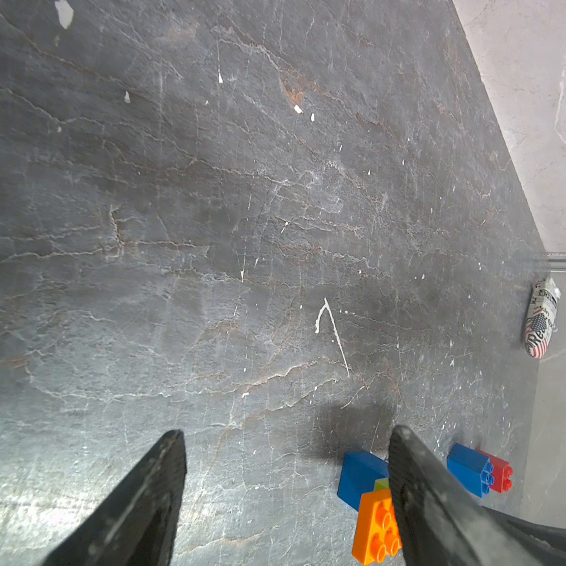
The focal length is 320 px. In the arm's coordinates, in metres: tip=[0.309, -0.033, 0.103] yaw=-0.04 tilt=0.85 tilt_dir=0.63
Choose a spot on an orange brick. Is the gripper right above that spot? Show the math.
Orange brick: pixel (376, 526)
Spot straight below the gripper: (171, 379)
Offset right in the picture ≈ 0.099 m
Offset up in the picture ≈ -0.088 m
Picture right, in the arm's axes = (cos(yaw), sin(yaw)) = (cos(-0.04), sin(-0.04)) = (0.999, -0.040)
Picture up, in the arm's axes = (-sin(yaw), cos(yaw)) = (0.040, 0.999)
Move = offset right × picture right + offset up × picture up = 0.099 × (0.999, -0.040) + (-0.088) × (0.040, 0.999) = (0.095, -0.092) m
Target = tip + move = (0.309, -0.033) + (0.095, -0.092) = (0.404, -0.125) m
Distance to move = √(0.095² + (-0.092)²) = 0.132 m
Lined up (within 0.02 m)? 0.132 ≥ 0.02, so no
